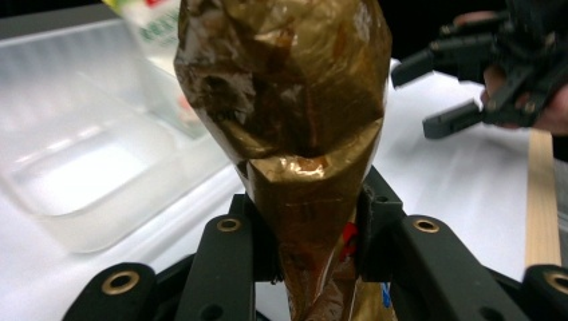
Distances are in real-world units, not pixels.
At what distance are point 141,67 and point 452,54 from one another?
0.953 ft

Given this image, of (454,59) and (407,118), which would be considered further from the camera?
(407,118)

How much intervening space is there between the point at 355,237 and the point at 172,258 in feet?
0.501

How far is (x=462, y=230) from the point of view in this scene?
239 millimetres

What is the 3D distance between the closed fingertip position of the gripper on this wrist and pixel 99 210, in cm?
12.9

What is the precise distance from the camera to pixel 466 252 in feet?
0.203

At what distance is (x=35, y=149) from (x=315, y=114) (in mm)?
287

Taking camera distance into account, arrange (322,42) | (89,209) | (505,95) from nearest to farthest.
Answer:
(322,42) → (89,209) → (505,95)

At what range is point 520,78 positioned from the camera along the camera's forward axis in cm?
21.8

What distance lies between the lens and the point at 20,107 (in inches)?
8.85

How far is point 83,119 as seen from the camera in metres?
0.266

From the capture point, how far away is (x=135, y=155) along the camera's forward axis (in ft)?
0.849

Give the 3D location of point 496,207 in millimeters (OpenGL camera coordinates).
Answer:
(193, -43, -262)

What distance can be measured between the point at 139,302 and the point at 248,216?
0.033 m

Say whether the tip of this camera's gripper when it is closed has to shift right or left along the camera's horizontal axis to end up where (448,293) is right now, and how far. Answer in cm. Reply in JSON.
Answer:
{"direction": "right", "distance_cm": 1.9}

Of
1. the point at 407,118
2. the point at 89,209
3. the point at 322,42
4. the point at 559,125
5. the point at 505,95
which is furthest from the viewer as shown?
the point at 407,118

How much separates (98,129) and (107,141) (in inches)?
0.75

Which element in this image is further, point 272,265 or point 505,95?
point 505,95

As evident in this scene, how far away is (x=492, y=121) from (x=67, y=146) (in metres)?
0.357

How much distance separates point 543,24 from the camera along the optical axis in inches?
8.44

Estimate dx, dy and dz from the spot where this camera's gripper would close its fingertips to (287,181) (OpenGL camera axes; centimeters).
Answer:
(-0.9, 0.3, 5.4)

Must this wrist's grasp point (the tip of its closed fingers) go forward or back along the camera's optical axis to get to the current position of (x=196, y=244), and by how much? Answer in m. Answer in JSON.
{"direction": "forward", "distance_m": 0.091}

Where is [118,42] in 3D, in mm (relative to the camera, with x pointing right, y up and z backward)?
(-151, 109, -264)

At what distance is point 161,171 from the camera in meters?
0.193

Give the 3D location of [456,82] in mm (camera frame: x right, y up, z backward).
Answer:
(267, 122, -449)

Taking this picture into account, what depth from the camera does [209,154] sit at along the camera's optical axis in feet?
0.751
